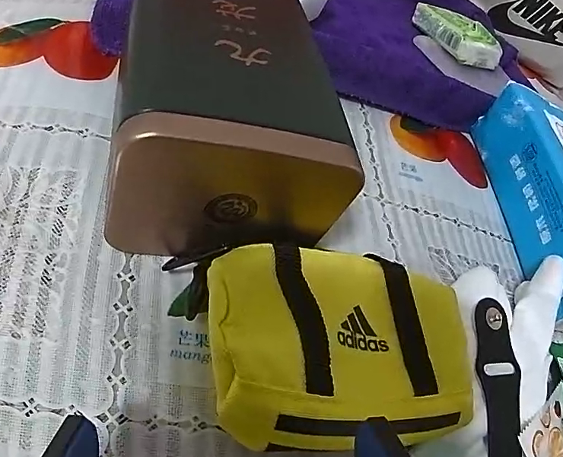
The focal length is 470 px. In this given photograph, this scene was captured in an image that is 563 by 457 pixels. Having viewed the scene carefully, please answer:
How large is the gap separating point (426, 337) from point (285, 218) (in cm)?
6.9

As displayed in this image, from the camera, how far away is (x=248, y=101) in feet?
0.475

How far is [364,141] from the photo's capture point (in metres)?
0.266

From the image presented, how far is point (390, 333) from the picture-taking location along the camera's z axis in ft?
0.529

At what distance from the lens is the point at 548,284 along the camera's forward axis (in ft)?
0.711

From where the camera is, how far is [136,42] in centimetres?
15.0

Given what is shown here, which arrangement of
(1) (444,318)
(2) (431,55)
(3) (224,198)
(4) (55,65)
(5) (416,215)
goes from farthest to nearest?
1. (2) (431,55)
2. (5) (416,215)
3. (4) (55,65)
4. (1) (444,318)
5. (3) (224,198)

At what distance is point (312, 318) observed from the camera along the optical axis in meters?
0.147

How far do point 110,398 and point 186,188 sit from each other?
0.235 feet

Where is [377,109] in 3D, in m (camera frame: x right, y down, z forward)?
(0.062, -0.076, 0.288)

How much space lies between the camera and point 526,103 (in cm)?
27.3

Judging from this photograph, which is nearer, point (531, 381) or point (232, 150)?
point (232, 150)

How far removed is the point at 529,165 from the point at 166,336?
241mm

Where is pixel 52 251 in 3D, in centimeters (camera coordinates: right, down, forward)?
(-8.3, 0.6, 15.6)

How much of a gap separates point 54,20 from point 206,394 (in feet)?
0.728

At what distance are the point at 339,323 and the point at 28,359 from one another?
0.340 feet

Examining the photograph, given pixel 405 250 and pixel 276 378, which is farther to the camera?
pixel 405 250

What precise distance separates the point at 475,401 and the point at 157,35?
19.0cm

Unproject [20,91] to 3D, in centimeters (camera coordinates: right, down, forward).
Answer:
(-12.1, -7.0, 19.2)

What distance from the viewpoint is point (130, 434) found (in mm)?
132

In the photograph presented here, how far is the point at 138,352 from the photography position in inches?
5.81

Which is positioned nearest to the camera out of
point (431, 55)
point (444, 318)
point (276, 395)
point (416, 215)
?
point (276, 395)
